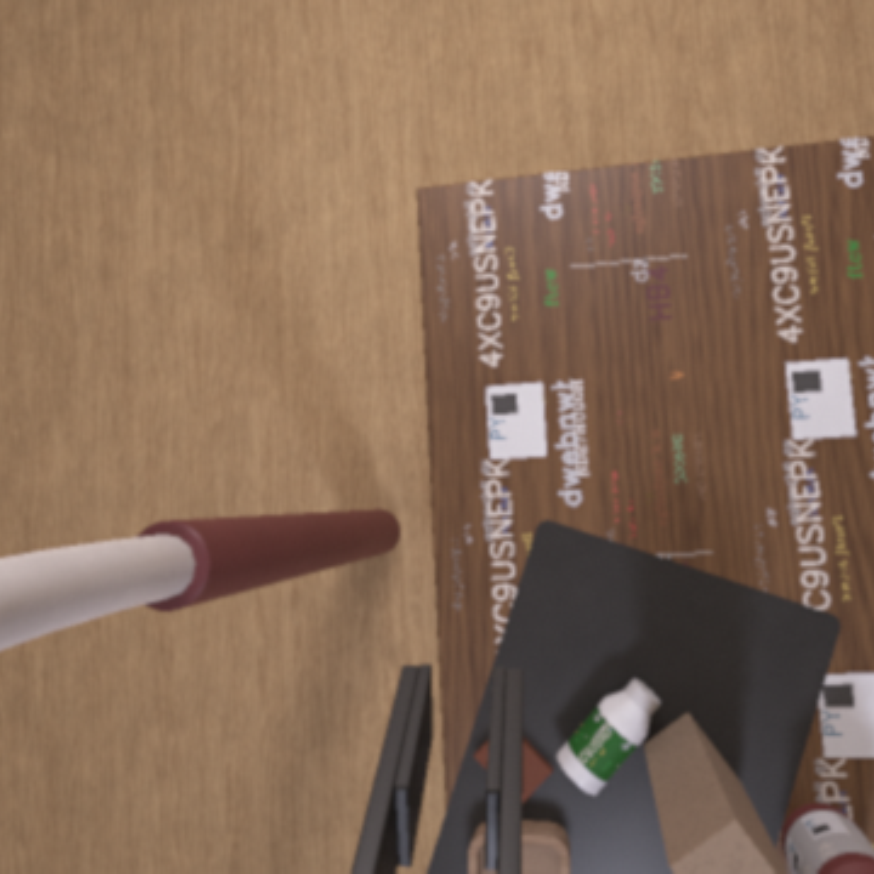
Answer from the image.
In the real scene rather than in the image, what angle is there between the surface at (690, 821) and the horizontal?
90°

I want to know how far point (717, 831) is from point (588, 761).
18.3 centimetres

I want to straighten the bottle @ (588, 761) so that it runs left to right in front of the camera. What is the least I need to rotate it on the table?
49°

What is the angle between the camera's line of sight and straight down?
14°

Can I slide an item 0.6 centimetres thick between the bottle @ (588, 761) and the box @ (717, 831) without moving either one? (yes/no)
yes

